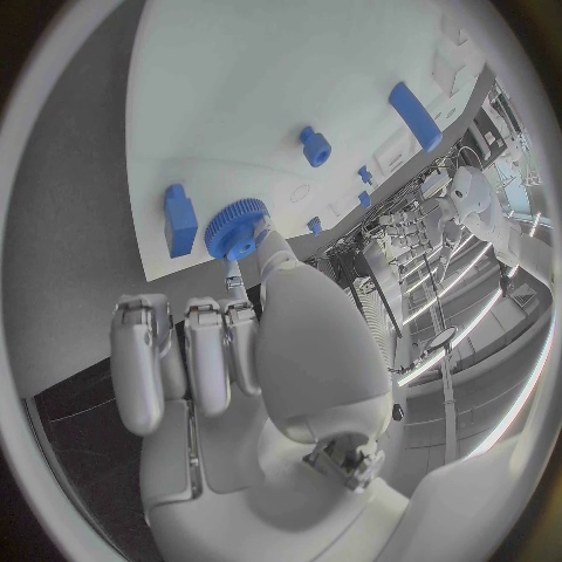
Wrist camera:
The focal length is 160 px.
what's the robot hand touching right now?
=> a blue gear
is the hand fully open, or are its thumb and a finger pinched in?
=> thumb and a finger pinched in
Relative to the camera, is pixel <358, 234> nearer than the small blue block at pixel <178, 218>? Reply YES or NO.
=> NO
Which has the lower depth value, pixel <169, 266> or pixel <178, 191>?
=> pixel <178, 191>
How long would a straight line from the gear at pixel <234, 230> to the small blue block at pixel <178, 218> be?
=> 5.9 centimeters
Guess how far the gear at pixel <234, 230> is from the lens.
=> 12.0 centimeters
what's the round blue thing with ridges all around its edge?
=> it's a blue gear with teeth around its rim.
